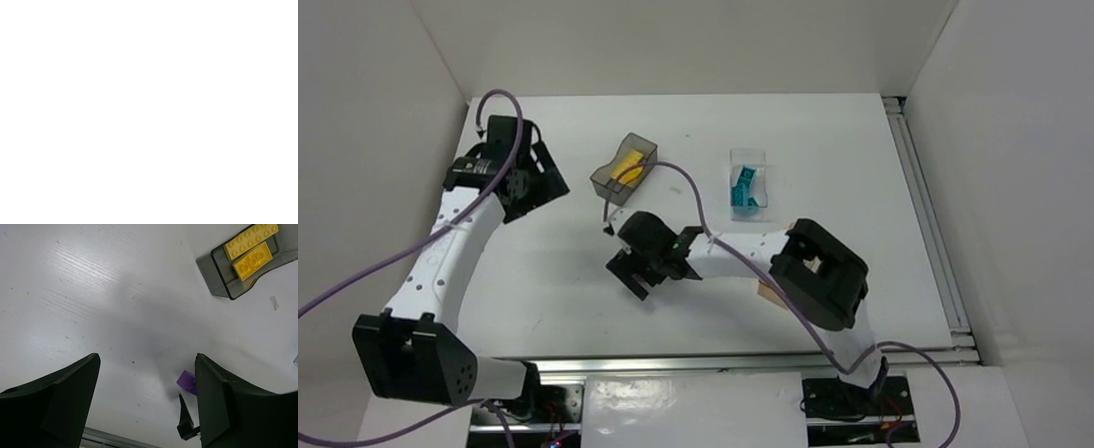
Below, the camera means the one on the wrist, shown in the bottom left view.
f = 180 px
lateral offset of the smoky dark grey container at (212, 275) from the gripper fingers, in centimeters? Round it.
right: 10 cm
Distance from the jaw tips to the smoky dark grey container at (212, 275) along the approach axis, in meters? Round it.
0.17 m
